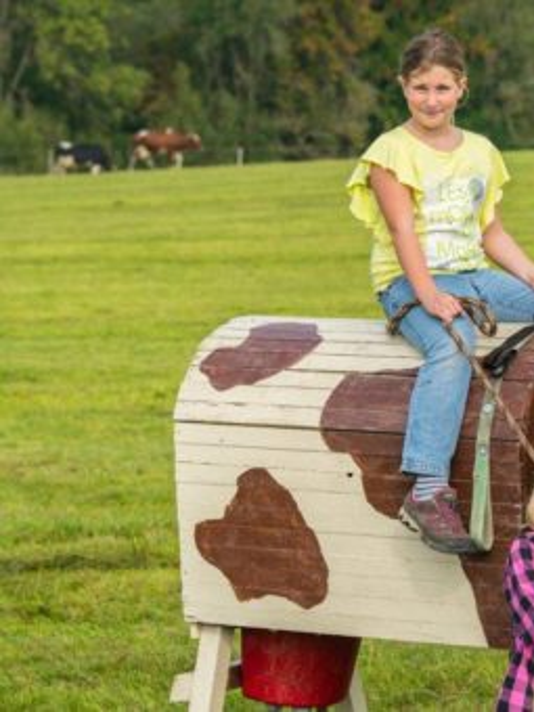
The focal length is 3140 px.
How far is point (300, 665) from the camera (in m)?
9.924
